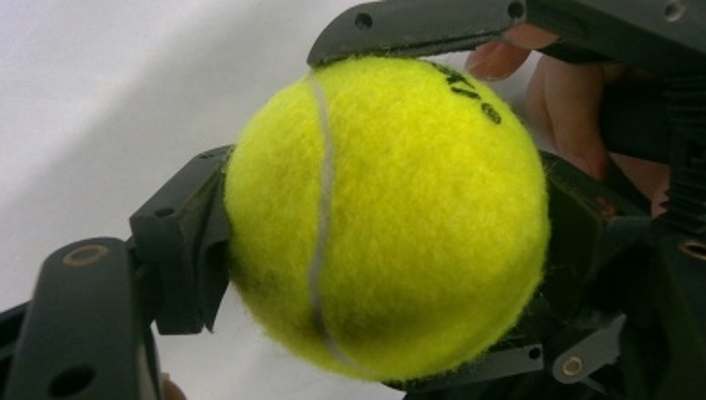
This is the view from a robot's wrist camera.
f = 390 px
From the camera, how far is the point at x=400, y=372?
7.3 cm
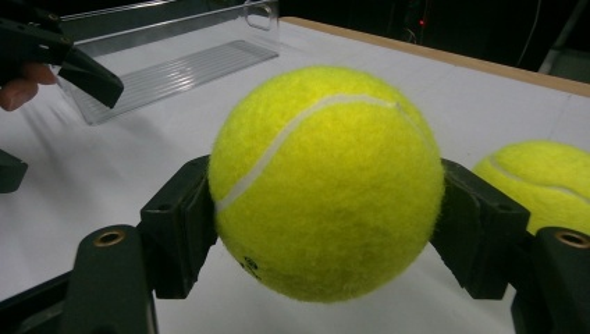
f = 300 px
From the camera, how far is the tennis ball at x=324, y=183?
5.1 cm
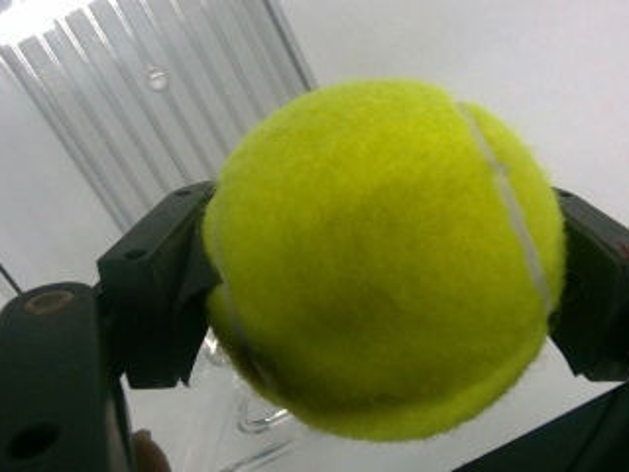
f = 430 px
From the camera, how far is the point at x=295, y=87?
18.0 cm
